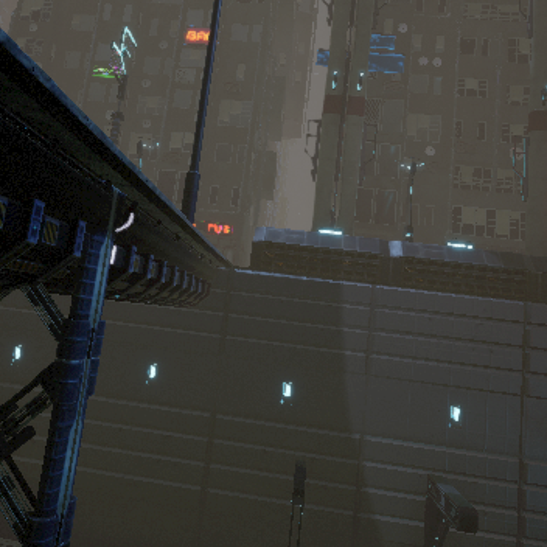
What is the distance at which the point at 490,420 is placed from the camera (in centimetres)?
2071

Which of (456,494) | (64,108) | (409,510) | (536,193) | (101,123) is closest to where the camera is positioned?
(64,108)

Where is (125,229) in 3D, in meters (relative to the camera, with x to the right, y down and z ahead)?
(-2.83, -0.86, 9.19)

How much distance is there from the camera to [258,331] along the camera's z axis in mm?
20943

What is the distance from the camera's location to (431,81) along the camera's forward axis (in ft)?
109

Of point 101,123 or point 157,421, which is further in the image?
point 101,123

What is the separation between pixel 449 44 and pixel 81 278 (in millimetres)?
33554

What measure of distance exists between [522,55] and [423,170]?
1058cm

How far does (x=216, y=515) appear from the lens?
2058cm

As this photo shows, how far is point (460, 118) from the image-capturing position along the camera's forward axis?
3305 cm

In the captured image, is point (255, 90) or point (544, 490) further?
point (255, 90)

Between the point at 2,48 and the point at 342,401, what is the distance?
19.0 m

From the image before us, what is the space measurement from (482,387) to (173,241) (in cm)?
1441

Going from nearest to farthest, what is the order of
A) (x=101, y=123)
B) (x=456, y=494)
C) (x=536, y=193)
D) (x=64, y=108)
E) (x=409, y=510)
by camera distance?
1. (x=64, y=108)
2. (x=456, y=494)
3. (x=409, y=510)
4. (x=536, y=193)
5. (x=101, y=123)

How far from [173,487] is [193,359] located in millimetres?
4997

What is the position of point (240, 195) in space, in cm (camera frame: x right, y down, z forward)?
(-232, -532, 3273)

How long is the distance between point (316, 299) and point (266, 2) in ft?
80.3

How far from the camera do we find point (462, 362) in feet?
67.9

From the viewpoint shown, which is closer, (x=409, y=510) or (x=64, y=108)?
(x=64, y=108)

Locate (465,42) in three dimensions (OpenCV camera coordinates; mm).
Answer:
(12990, -15833, 33621)

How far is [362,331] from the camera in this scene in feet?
68.6

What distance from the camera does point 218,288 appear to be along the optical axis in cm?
2134

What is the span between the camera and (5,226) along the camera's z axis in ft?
17.9
